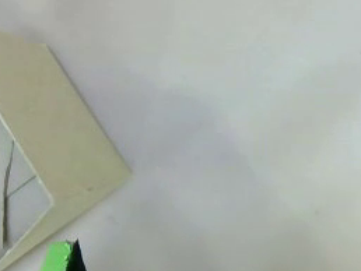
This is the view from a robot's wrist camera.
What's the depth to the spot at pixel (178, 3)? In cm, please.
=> about 24.4 centimetres
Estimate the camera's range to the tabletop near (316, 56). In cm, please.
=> about 23.1 centimetres
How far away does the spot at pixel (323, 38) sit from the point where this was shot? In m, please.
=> about 0.230 metres
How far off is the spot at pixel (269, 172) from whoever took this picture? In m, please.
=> about 0.235 metres
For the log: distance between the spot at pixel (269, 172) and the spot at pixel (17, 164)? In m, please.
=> about 0.130 metres
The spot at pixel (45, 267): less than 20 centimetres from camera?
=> yes
